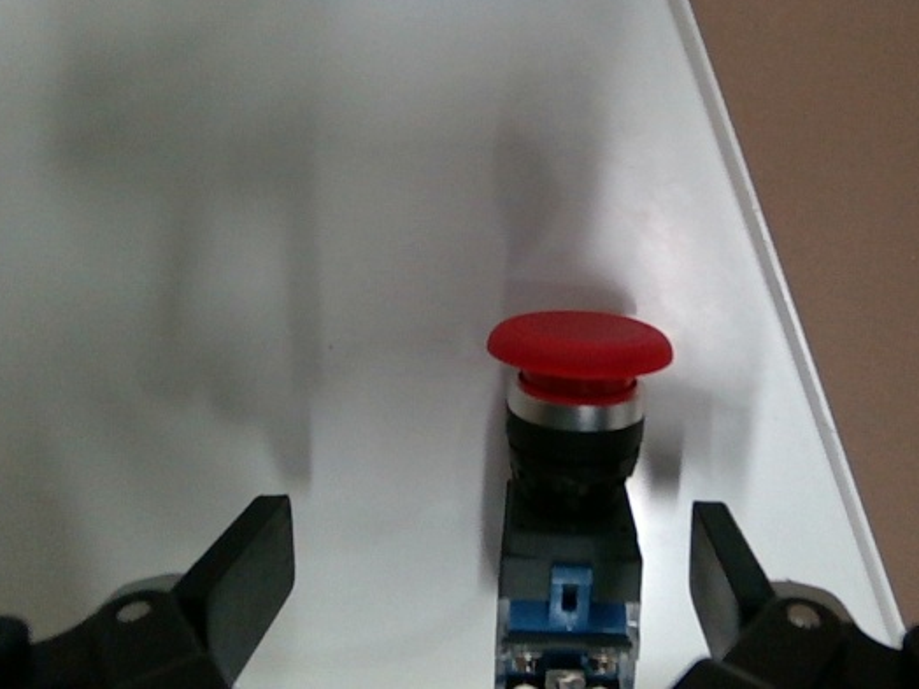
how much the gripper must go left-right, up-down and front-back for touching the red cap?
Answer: right by 0.7 inches, up by 1.8 inches and back by 0.9 inches
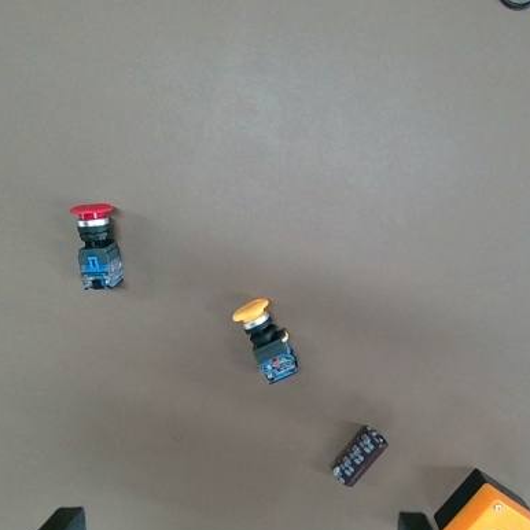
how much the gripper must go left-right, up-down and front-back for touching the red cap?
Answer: left by 6.4 inches, up by 5.2 inches and forward by 13.5 inches
